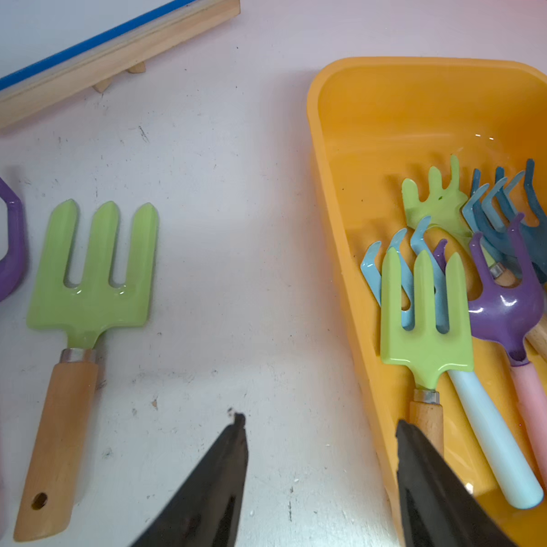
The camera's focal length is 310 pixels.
Query: How much farther forward along the gripper's axis is the light green hand rake at pixel (94, 306) than the fingertips?
Result: The light green hand rake at pixel (94, 306) lies ahead of the gripper tips, along the gripper axis, by 10.8 centimetres.
Query: what sideways move puts the gripper in line with the light green hand rake at pixel (94, 306)?
Result: The horizontal offset in the image from the tool tip to the light green hand rake at pixel (94, 306) is 14.9 centimetres left.
